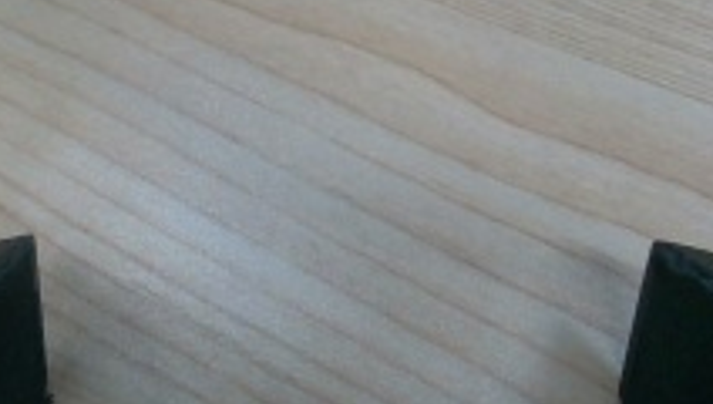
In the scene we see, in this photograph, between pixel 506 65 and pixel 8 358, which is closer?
pixel 8 358

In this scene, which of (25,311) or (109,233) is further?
(109,233)

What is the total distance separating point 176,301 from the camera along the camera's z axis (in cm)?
10.6

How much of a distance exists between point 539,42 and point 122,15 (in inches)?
2.99

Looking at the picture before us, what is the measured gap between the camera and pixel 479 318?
109 mm

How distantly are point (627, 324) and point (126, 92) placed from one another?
0.289ft

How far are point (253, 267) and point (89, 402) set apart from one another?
31 millimetres

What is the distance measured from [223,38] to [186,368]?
6.2 centimetres

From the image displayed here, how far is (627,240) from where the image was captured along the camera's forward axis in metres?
0.12

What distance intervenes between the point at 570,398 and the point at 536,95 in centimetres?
5.3

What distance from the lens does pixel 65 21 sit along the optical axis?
13.1 centimetres

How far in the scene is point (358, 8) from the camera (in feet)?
0.46

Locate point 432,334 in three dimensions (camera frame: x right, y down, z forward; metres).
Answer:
(0.011, 0.019, 0.107)

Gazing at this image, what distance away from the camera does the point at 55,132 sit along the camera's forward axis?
119 millimetres

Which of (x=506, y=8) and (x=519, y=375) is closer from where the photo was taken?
(x=519, y=375)

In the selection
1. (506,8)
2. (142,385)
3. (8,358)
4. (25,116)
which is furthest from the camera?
(506,8)

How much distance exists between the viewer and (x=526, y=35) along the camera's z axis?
0.455 ft

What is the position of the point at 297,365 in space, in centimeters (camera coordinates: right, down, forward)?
(-0.9, 2.3, 10.3)

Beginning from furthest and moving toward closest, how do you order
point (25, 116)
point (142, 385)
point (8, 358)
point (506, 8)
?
point (506, 8) > point (25, 116) > point (142, 385) > point (8, 358)

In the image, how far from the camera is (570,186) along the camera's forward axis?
0.12 metres

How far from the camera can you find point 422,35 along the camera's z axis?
5.38 inches

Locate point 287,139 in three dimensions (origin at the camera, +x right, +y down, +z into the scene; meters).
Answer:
(-0.012, -0.010, 0.122)

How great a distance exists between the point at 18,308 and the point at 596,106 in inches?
3.90
